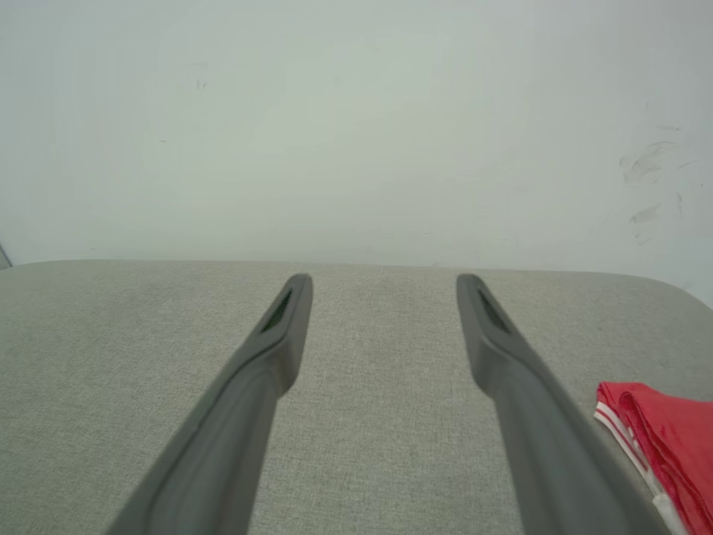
closer to camera (point 92,483 vs point 97,114): point 92,483
proximity winner point 585,87 vs point 97,154: point 585,87
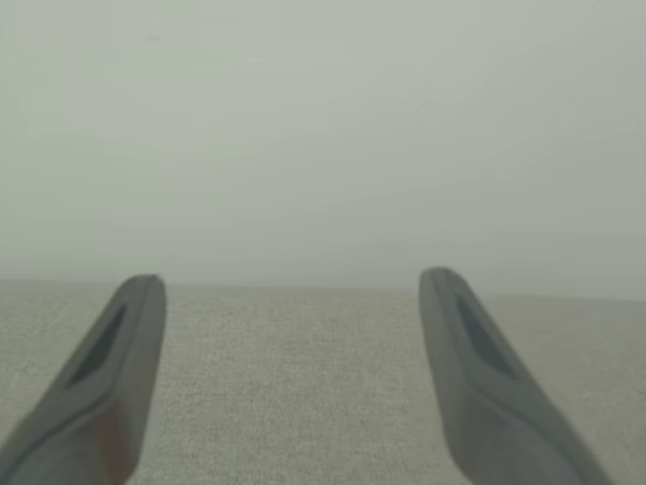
closer to camera (point 323,76 vs point 630,321): point 630,321
proximity winner point 71,465 vs point 319,17: point 71,465
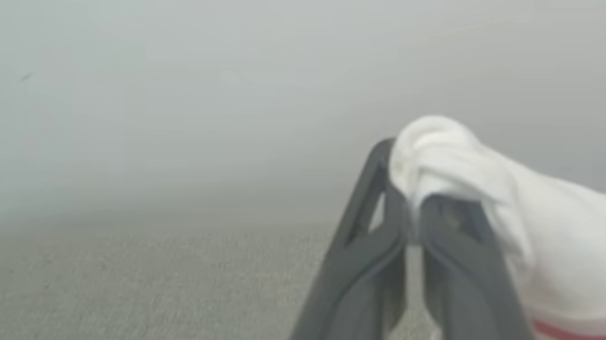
closer to camera (point 253,214 vs point 281,318): point 281,318
proximity winner point 261,38 vs point 359,322: point 359,322
